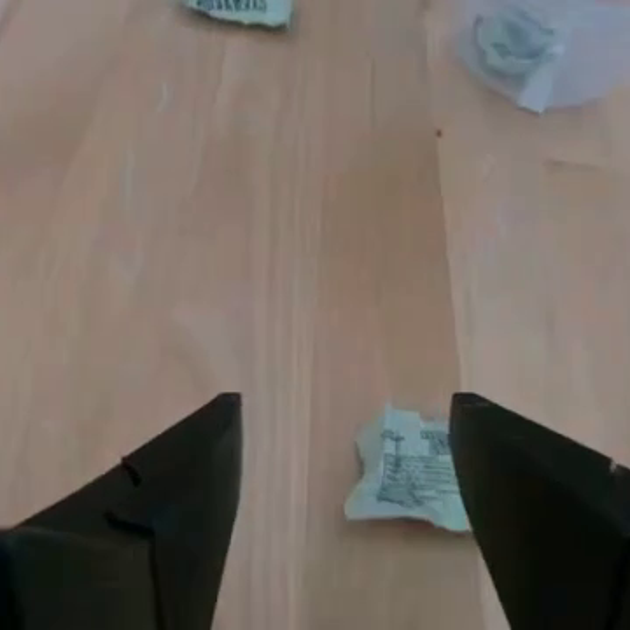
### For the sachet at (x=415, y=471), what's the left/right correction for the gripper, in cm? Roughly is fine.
2 centimetres right

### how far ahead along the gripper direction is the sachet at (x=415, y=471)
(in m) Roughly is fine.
approx. 0.03 metres

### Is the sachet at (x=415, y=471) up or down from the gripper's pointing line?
down

